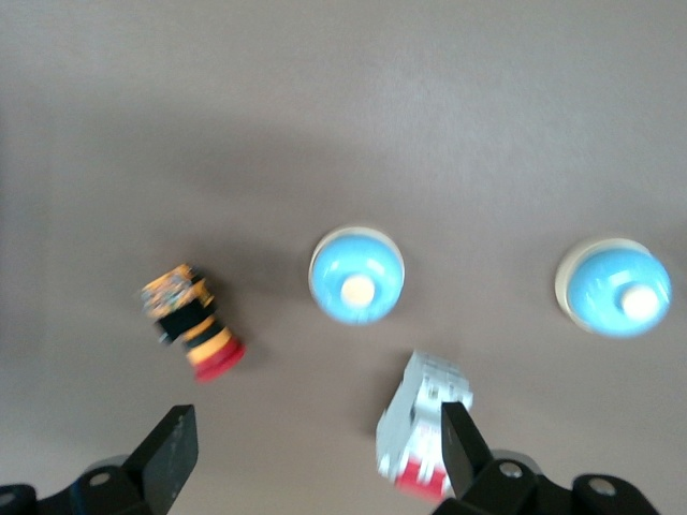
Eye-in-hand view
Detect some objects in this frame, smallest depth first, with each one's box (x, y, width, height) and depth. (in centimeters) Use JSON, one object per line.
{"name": "blue round button", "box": [309, 227, 96, 98], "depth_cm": 25.1}
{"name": "blue round button", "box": [564, 239, 107, 99], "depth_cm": 25.2}
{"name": "white and red toy", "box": [377, 351, 95, 150], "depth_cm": 25.5}
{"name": "orange and black toy", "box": [142, 264, 103, 118], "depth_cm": 27.0}

